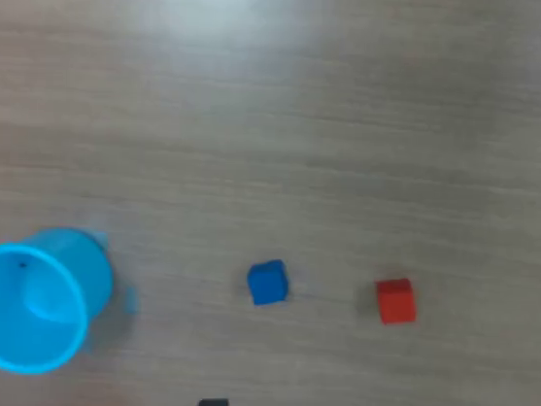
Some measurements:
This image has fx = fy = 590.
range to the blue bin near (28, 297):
0.50 meters.
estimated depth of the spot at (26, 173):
0.48 meters.
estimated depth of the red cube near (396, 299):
0.45 meters.
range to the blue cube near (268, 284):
0.46 meters.
